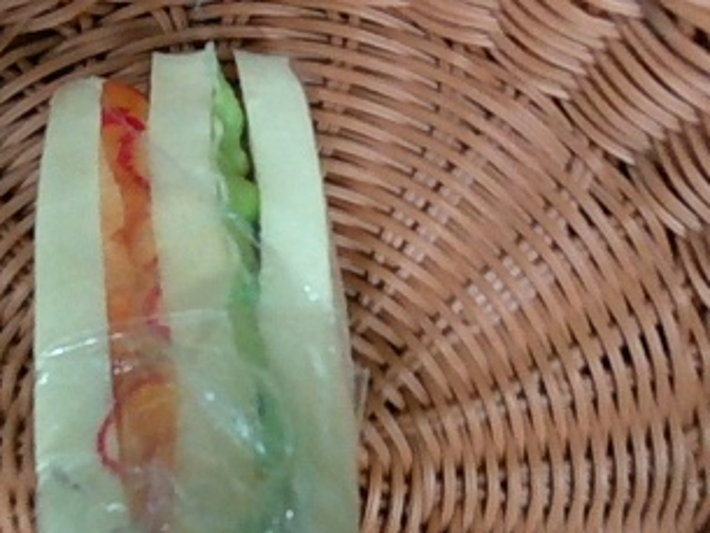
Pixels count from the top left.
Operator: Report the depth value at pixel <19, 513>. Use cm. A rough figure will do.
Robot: The camera is 22 cm from pixel <19, 513>.
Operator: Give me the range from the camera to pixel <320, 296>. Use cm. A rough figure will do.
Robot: Depth: 14 cm.
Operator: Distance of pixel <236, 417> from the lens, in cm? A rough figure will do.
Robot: It's 13 cm away.
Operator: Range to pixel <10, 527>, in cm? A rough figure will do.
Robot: Depth: 22 cm.
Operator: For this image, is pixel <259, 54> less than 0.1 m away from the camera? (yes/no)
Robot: No.
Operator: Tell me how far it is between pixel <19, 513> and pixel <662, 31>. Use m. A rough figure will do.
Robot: I get 0.18 m.
